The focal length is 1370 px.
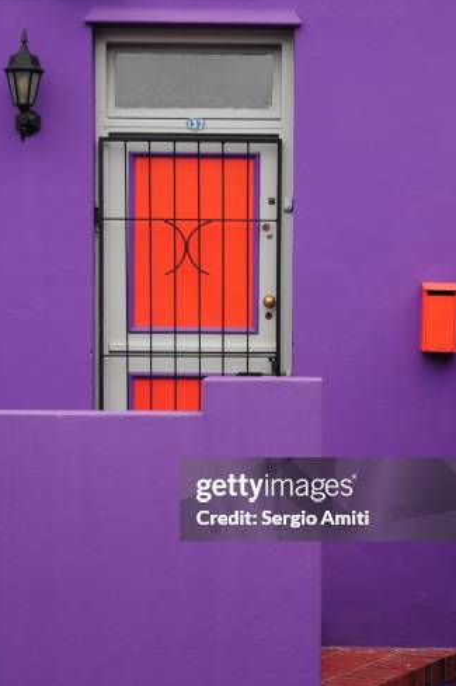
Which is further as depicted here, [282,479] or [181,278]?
[181,278]

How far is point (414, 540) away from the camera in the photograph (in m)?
6.46

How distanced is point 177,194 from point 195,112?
41 cm

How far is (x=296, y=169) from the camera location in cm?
655

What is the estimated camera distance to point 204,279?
677cm

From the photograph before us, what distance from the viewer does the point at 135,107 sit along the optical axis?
22.0 feet

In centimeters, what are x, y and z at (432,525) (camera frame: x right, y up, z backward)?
(94, -84, -627)

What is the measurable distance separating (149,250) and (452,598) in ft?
7.37

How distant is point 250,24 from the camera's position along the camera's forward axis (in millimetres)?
6514

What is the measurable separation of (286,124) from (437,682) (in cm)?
275

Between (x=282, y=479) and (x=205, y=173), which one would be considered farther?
(x=205, y=173)

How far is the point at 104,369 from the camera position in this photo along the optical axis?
672 centimetres

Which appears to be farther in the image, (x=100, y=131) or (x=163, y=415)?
(x=100, y=131)

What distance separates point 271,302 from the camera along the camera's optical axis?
22.1 feet

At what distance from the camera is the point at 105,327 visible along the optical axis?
6729mm

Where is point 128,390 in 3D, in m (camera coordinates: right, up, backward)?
(-0.49, -0.24, -6.76)

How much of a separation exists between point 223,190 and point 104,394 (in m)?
1.17

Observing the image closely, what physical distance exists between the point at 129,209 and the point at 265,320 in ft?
2.83

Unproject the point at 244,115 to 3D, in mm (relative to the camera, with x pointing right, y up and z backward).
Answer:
(82, 1108, -6679)

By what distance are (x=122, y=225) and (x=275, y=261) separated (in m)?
0.77

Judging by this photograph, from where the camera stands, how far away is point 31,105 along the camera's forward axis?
648cm
